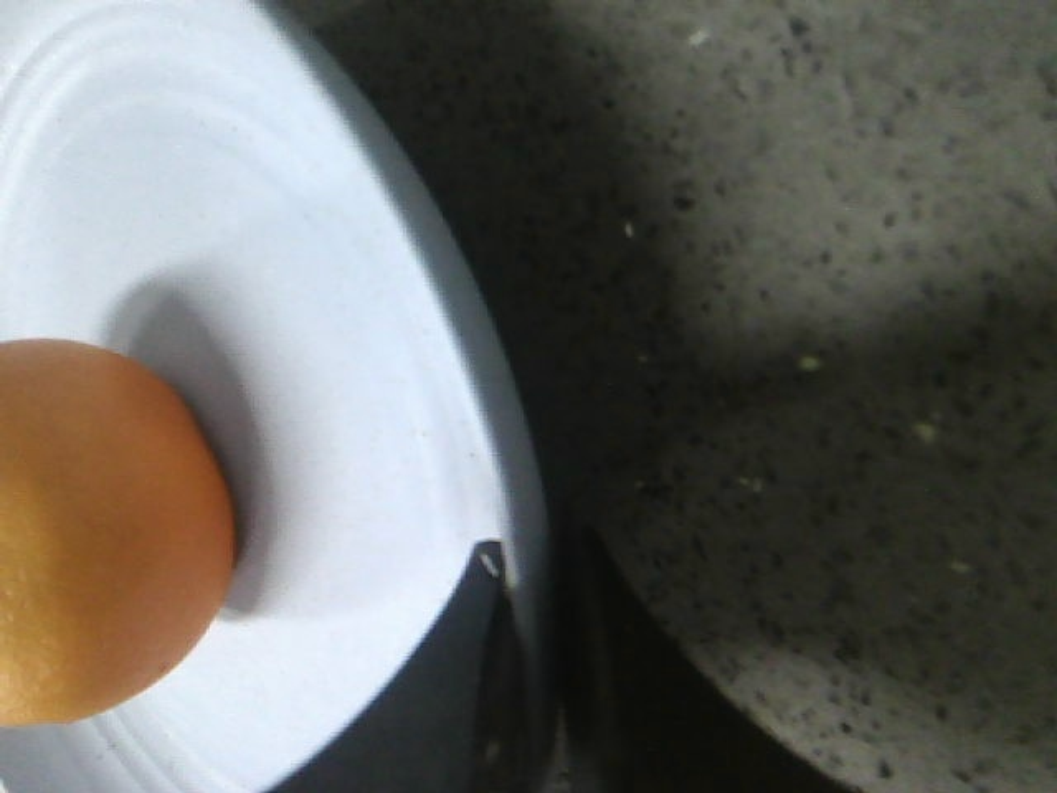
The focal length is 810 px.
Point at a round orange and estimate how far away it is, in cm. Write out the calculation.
Pixel: (116, 503)
Endpoints: (117, 354), (117, 702)
Apparent span = 702 - 354 = 348 px
Physical span ~ 6.5 cm
Depth = focal length * physical span / apparent span = 810 * 6.5 / 348 = 15.1 cm
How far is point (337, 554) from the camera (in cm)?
15.4
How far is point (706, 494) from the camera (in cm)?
13.0
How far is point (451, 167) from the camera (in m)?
0.15
